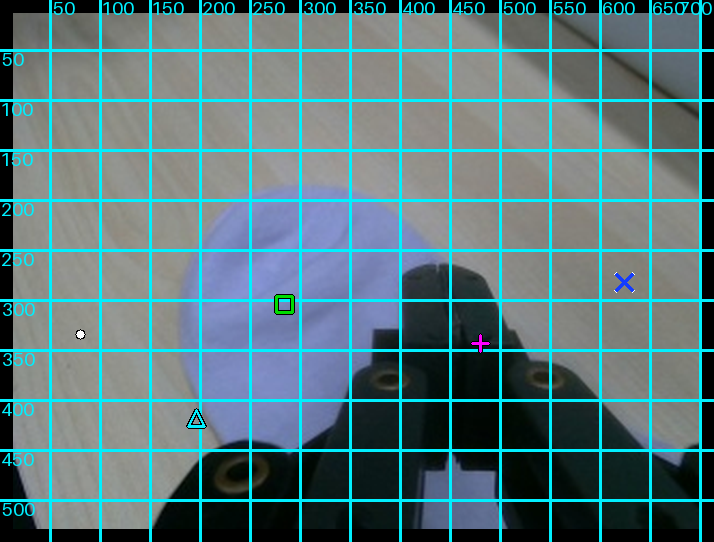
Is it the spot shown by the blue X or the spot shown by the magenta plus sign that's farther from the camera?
the spot shown by the blue X
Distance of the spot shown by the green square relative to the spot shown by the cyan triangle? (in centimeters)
about 4.2 cm
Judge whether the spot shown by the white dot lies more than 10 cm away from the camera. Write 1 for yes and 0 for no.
1
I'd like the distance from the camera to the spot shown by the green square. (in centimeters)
about 15.5 cm
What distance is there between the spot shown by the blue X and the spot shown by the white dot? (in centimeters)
about 17.8 cm
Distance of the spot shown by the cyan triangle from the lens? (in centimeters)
about 14.1 cm
